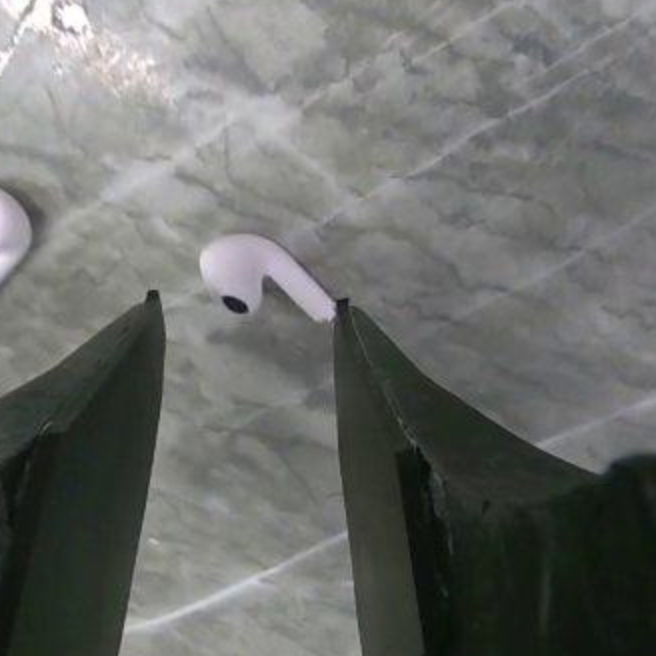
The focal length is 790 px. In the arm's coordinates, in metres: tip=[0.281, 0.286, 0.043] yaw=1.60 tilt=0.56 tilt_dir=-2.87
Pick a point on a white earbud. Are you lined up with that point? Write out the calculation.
White earbud: pixel (239, 263)
Going straight down, the gripper lands at: (268, 268)
Gap right in the picture ≈ -0.007 m
Gap up in the picture ≈ 0.000 m
Picture right, in the arm's axes = (cos(yaw), sin(yaw)) = (cos(1.60), sin(1.60)) = (-0.029, 1.000)
Picture up, in the arm's axes = (-sin(yaw), cos(yaw)) = (-1.000, -0.029)
Move = gap right * picture right + gap up * picture up = -0.007 * (-0.029, 1.000) + 0.000 * (-1.000, -0.029) = (0.000, -0.007) m
Goal = tip + move = (0.281, 0.286) + (0.000, -0.007) = (0.281, 0.279) m
Distance to move = sqrt(0.000^2 + (-0.007)^2) = 0.007 m
Lined up (within 0.02 m)? 0.007 < 0.02, so yes
